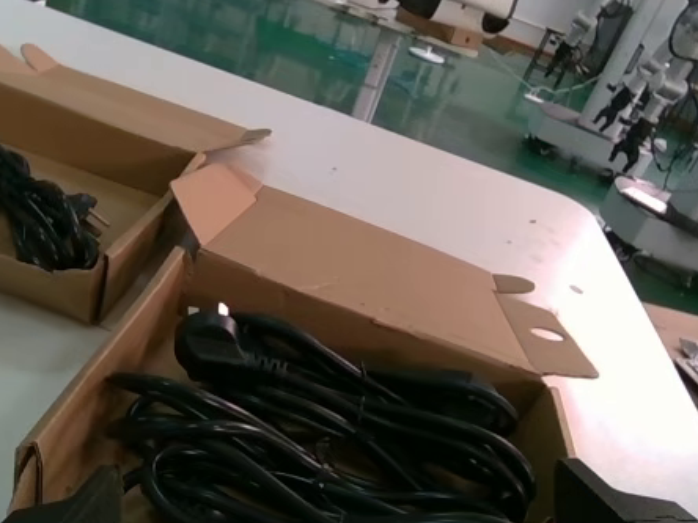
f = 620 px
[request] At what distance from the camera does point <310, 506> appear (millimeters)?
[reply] 261
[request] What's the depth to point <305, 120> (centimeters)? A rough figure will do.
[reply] 79
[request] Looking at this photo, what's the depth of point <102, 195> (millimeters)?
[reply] 482
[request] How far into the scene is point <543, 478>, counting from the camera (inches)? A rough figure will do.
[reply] 13
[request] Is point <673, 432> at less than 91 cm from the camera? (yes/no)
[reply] yes
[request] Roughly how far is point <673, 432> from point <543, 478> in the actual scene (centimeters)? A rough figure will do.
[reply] 20
